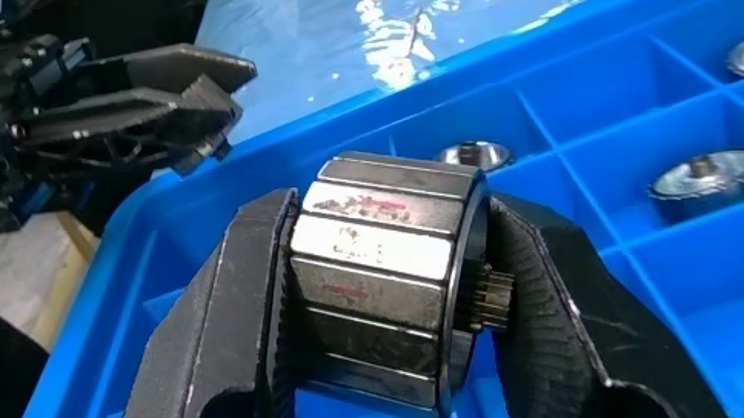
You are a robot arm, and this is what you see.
In this image, is the metal roller near column 397, row 286 narrower than 1 centimeter? -> nope
What distance separates the metal roller near column 397, row 286 from the camera? -> 7.7 centimeters
